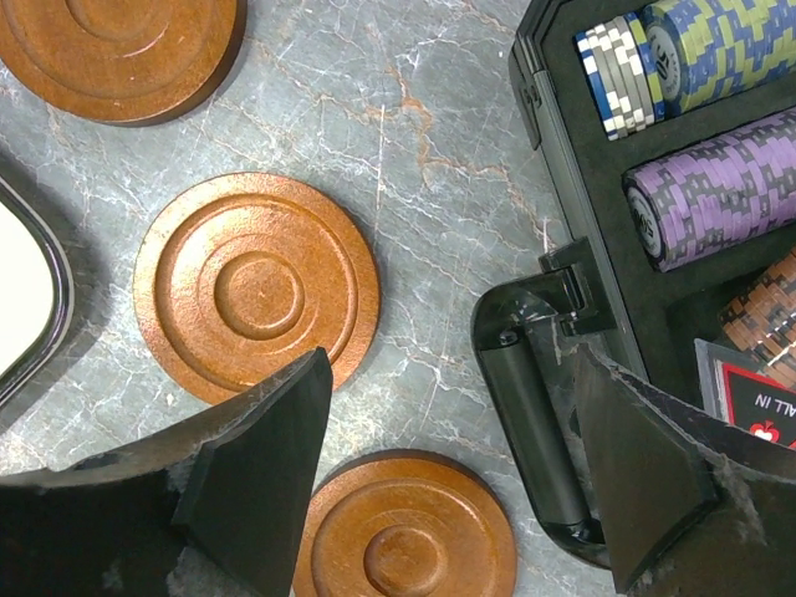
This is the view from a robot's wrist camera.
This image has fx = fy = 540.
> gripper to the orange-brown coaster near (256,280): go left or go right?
Pretty sure it's left.
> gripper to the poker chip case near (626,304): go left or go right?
Pretty sure it's right.
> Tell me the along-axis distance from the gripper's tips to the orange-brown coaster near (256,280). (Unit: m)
Something like 0.080 metres.
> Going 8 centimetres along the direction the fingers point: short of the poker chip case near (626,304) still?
No
